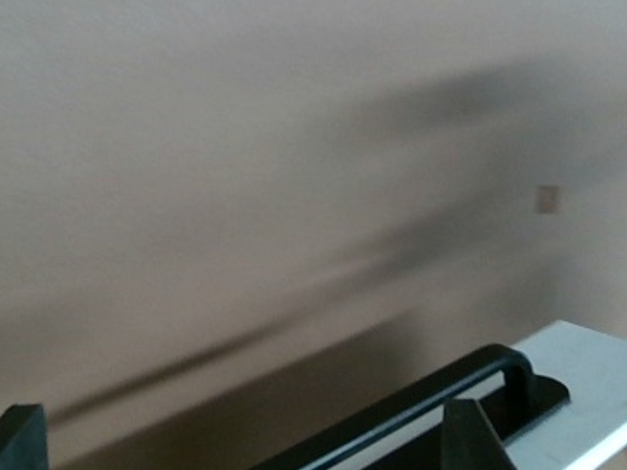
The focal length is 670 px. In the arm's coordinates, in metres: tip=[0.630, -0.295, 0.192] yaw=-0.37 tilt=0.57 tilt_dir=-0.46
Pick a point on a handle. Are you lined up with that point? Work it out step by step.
Handle: pixel (372, 458)
Going straight down, the gripper lands at: (51, 244)
Gap right in the image ≈ 0.105 m
Gap up in the image ≈ -0.090 m
Image right, in the arm's axes = (cos(yaw), sin(yaw)) = (cos(-0.37), sin(-0.37)) = (0.932, -0.362)
Image up, in the arm's axes = (-sin(yaw), cos(yaw)) = (0.362, 0.932)
Move = gap right * image right + gap up * image up = 0.105 * (0.932, -0.362) + (-0.090) * (0.362, 0.932) = (0.065, -0.122) m
New position = tip + move = (0.630, -0.295) + (0.065, -0.122) = (0.695, -0.417) m
Length of the move = sqrt(0.065^2 + (-0.122)^2) = 0.138 m
Lined up (within 0.02 m)? 0.138 >= 0.02, so no
